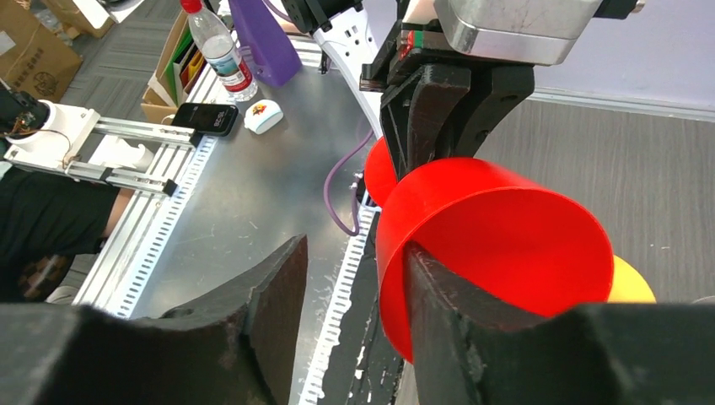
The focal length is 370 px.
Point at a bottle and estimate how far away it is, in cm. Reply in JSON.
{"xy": [214, 41], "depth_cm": 66.6}
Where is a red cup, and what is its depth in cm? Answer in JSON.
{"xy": [510, 234], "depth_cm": 14.7}
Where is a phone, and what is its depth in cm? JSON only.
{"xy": [209, 118], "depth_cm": 76.6}
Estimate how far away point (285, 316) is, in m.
0.108
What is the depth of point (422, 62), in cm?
16.7
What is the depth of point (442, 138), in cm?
21.8
